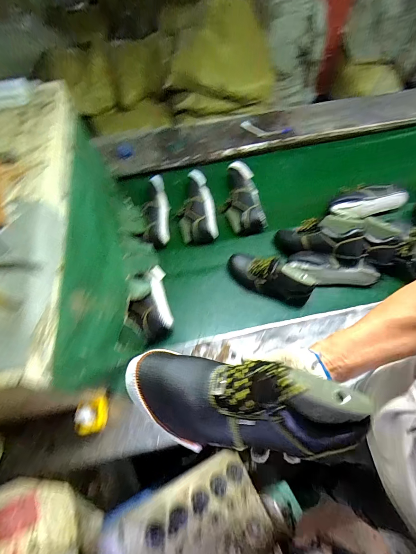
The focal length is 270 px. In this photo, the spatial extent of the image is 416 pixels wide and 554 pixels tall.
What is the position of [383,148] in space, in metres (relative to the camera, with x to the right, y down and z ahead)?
(0.779, -0.570, 1.213)

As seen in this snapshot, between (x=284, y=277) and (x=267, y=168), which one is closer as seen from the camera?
(x=284, y=277)

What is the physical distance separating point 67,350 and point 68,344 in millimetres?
13

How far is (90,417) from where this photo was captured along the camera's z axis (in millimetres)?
636

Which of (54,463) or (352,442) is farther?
(54,463)

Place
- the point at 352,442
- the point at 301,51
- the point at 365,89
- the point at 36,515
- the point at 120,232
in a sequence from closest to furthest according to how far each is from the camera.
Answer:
the point at 352,442 < the point at 36,515 < the point at 120,232 < the point at 301,51 < the point at 365,89

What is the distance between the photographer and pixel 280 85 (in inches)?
70.12

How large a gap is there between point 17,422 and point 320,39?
2307 millimetres

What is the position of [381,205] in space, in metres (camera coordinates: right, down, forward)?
(0.611, -0.252, 0.962)

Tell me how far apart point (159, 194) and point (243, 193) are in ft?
1.00

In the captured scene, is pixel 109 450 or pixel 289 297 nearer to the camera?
pixel 109 450

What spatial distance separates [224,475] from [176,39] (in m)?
2.48

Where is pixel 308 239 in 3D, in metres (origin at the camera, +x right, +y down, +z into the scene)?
(0.312, -0.117, 0.849)

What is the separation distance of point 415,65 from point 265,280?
5.645ft

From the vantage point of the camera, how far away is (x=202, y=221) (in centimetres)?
95.3

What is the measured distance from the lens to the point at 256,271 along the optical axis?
84.3 centimetres

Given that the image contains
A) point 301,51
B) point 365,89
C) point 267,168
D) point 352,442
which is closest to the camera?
point 352,442

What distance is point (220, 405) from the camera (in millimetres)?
350

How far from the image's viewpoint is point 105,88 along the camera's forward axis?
170.3 cm

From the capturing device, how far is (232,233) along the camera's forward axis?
984 millimetres

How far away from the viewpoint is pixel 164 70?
1.96m

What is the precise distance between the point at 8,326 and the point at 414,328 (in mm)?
634

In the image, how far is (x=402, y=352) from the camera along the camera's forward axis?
39.5cm
